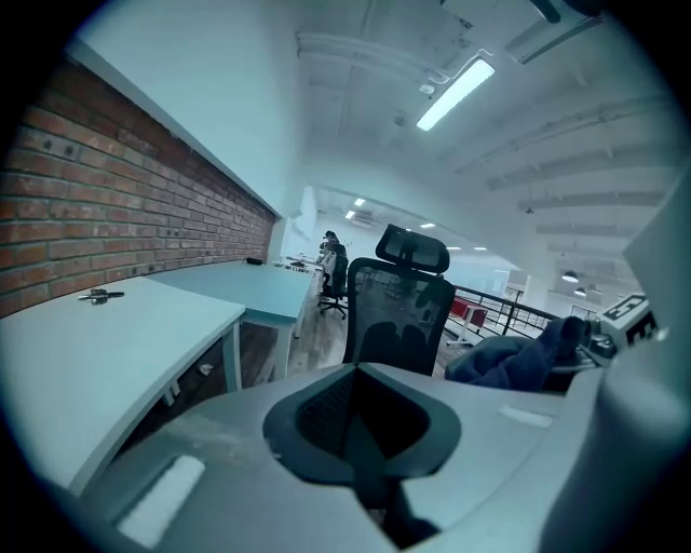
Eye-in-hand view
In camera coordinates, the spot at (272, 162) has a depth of 1.34 m.
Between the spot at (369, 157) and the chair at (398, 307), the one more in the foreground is the chair at (398, 307).
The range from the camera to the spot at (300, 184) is 2.29 m.
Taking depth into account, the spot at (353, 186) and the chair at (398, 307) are 2.49 m apart.
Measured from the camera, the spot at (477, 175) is 2.46 m away.
